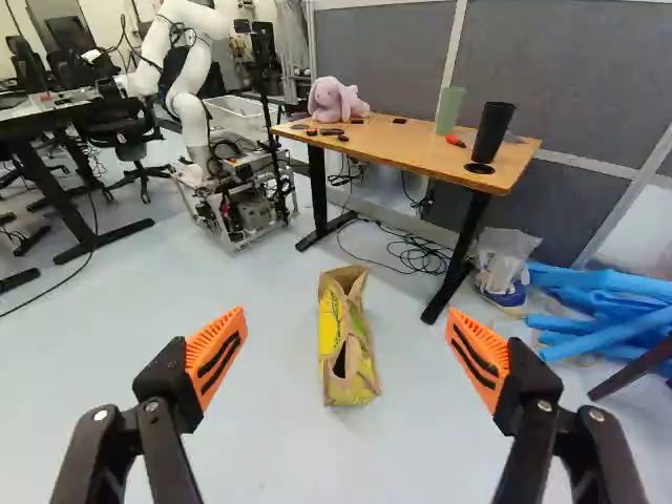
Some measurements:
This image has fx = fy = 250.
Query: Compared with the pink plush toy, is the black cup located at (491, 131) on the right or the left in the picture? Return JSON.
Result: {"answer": "right"}
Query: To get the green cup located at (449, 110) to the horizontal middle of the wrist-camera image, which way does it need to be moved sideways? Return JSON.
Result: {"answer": "left"}
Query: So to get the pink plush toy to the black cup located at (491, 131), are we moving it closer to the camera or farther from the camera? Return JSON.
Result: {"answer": "closer"}
